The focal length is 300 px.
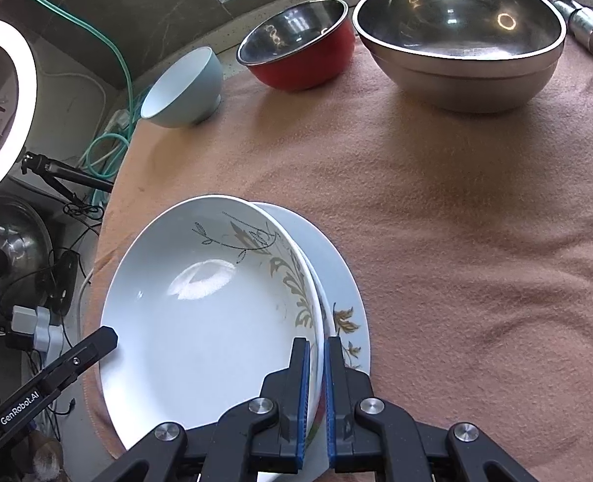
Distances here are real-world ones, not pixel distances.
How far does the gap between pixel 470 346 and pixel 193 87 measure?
31.7cm

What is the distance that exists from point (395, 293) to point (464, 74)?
128 mm

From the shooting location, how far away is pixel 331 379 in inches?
3.47

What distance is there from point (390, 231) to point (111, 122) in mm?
522

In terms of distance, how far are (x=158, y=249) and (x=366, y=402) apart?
17.6 cm

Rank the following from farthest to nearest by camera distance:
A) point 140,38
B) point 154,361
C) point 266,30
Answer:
point 140,38 → point 266,30 → point 154,361

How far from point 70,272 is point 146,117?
0.368 metres

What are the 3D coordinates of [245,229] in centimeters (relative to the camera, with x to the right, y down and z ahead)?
(-2.9, -0.7, 16.9)

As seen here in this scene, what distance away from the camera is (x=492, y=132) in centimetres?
16.3

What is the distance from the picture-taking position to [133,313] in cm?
19.9

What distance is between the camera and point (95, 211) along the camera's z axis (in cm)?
42.6

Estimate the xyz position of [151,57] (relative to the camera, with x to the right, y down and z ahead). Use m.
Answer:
(-0.295, -0.374, 0.481)

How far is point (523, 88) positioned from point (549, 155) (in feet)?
0.172

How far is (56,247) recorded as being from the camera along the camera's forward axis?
542mm

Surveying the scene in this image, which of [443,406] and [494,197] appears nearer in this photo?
[443,406]

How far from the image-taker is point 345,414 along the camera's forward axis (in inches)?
2.83

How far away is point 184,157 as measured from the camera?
312mm

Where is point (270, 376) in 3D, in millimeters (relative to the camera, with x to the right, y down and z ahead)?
(-9, 45, 94)

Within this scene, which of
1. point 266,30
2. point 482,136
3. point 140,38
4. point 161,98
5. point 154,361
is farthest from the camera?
point 140,38

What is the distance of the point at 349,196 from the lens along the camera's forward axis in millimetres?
200

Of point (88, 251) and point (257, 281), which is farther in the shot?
point (88, 251)

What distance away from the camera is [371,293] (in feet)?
0.564
